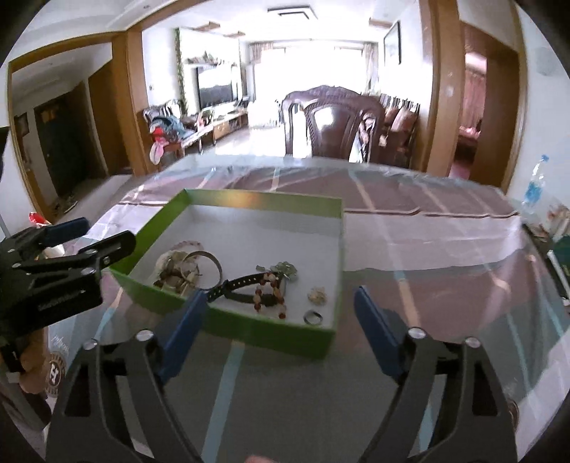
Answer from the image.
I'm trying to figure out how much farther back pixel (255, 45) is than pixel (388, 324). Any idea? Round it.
approximately 14 feet
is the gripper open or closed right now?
It's open, with a wide gap between the two black jaws.
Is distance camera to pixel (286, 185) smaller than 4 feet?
yes
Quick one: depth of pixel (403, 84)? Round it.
approximately 8 feet
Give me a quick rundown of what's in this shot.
A gripper with two black jaws is over a dark striped table with a green-rimmed box of small items on it, a black mechanical arm is at the left, and a carved wooden chair and a bright room are behind.
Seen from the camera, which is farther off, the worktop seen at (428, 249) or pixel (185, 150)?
pixel (185, 150)
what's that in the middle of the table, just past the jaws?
It's an open green-rimmed box or tray with a pale inside, holding bracelet-like bands and other small items.
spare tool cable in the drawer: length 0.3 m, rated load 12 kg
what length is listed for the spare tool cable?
0.3 m
